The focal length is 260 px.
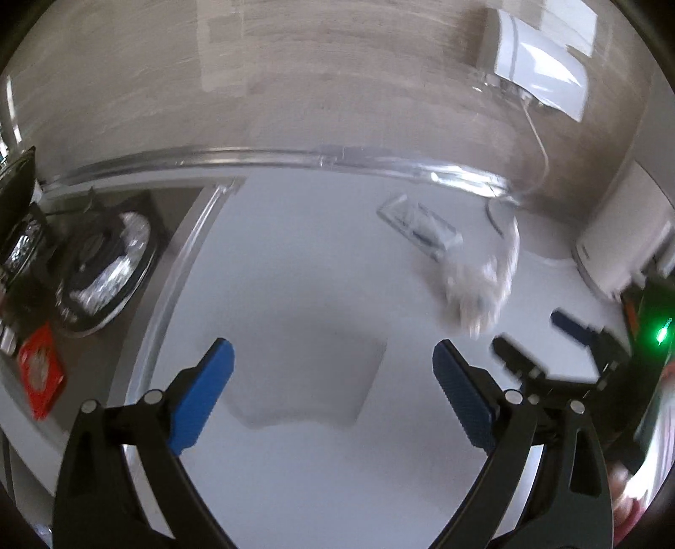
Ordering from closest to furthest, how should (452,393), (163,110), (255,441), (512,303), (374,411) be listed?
1. (452,393)
2. (255,441)
3. (374,411)
4. (512,303)
5. (163,110)

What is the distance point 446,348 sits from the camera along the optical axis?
9.7 centimetres

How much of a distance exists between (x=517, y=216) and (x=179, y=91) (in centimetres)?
62.1

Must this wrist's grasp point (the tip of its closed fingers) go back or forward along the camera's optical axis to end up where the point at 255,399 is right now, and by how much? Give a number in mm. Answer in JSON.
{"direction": "forward", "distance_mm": 62}

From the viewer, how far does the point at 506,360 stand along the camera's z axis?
0.463 ft

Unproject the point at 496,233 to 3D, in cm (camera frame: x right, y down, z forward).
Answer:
(25.4, -6.5, 34.2)

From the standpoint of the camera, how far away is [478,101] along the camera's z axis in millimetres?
282

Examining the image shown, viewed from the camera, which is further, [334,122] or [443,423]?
[334,122]

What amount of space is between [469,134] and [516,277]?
9.20 inches

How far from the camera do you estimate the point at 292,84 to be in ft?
0.974

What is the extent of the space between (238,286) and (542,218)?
55.6 cm

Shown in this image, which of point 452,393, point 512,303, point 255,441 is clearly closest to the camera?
point 452,393

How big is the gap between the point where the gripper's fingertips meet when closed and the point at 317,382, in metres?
0.095

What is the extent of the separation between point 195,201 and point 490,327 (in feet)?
1.351

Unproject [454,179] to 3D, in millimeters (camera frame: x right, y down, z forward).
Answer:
(212, -166, 395)

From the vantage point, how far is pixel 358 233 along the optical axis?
312 millimetres

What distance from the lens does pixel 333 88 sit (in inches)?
11.85

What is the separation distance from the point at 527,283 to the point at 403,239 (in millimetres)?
195

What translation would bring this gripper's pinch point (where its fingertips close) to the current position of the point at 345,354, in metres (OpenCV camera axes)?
(0.012, 0.035, 0.093)

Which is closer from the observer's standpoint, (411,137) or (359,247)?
(359,247)

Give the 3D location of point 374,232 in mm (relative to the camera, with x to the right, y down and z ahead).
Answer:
(52, -53, 316)

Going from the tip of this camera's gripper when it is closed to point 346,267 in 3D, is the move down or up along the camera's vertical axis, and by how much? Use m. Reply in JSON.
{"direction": "up", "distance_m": 0.042}

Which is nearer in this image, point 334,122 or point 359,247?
point 359,247

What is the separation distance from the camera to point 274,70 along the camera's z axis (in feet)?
0.910

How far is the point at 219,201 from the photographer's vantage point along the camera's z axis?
334mm

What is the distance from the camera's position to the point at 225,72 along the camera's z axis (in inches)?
10.76

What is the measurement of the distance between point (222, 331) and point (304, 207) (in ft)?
0.627
